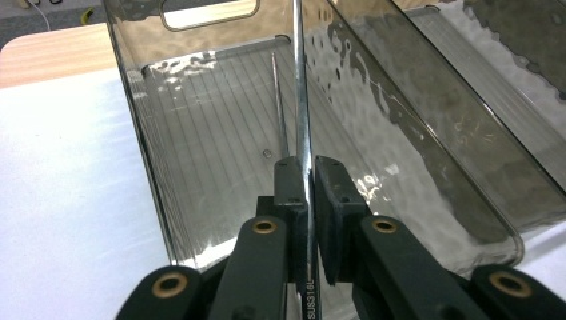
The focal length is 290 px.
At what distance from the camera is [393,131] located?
0.195 m

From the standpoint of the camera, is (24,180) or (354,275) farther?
(24,180)

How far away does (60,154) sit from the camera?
21.7cm

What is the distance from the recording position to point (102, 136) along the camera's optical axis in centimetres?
22.7

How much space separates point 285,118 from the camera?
0.825 ft

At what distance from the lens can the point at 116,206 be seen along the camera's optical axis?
7.93 inches

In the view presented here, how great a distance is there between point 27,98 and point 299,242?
279 mm

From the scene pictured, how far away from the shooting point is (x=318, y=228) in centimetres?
9.0

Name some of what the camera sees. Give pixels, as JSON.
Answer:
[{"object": "thin metal chopstick", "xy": [301, 80]}]

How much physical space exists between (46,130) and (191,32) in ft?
0.469

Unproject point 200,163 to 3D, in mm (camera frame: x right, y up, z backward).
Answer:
(-62, -3, -224)

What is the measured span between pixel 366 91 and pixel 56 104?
25.0cm

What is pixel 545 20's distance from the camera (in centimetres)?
25.8

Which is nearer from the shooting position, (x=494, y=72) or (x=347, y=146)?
(x=347, y=146)

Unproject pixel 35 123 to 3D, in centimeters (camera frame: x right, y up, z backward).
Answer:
(-19.6, 2.9, -22.8)

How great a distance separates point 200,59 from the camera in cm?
27.6

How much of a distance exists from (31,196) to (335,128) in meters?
0.233
